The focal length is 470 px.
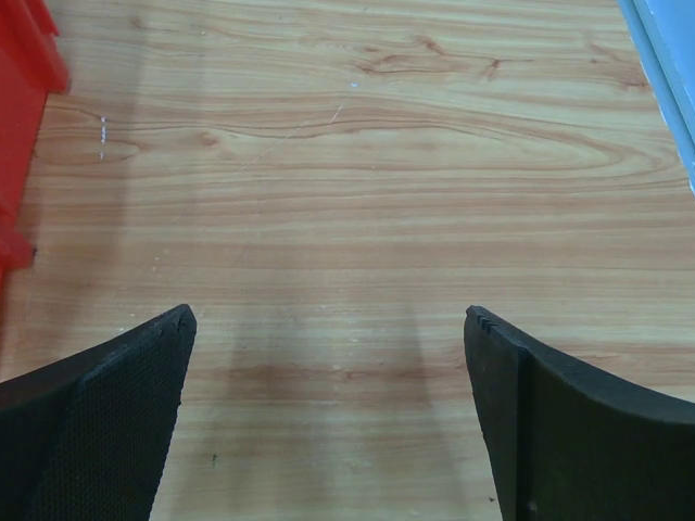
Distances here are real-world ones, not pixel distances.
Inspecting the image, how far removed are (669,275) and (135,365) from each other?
0.802ft

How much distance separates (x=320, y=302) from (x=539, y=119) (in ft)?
0.537

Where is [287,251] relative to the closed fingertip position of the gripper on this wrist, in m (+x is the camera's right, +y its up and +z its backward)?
(-0.021, 0.023, -0.056)

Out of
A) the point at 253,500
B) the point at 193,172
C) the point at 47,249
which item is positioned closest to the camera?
the point at 253,500

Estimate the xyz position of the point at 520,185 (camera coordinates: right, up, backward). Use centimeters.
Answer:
(8.9, 3.9, -23.9)

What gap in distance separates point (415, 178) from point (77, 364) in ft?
0.570

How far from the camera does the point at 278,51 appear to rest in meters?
0.250

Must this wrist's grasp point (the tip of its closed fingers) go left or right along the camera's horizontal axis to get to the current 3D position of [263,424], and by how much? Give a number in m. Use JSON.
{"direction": "left", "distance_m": 0.026}

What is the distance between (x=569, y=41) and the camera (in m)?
0.288

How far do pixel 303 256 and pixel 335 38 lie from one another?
0.134 meters

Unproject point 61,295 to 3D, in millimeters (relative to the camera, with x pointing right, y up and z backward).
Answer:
(-114, -14, -184)

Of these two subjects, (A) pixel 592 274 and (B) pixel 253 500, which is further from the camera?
(A) pixel 592 274

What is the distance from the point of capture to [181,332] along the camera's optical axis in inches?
5.43

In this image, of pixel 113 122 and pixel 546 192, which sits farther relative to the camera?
pixel 546 192

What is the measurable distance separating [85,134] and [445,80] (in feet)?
0.613

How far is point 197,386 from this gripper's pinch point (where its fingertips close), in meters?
0.067

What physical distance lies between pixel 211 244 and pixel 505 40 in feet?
0.703

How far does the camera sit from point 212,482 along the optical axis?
0.167 meters

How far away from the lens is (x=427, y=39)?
270 mm

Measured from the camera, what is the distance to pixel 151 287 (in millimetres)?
191

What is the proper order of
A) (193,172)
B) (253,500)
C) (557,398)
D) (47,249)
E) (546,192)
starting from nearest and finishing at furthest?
1. (557,398)
2. (253,500)
3. (47,249)
4. (193,172)
5. (546,192)

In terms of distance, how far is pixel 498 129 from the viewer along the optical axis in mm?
251

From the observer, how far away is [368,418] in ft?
0.601

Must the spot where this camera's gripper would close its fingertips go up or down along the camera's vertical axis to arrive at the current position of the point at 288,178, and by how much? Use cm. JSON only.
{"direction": "up", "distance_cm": 5.7}

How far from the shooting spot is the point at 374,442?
7.09 inches

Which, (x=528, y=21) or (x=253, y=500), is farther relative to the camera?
(x=528, y=21)

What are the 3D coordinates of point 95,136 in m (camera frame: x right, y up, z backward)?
(-0.117, 0.057, -0.214)
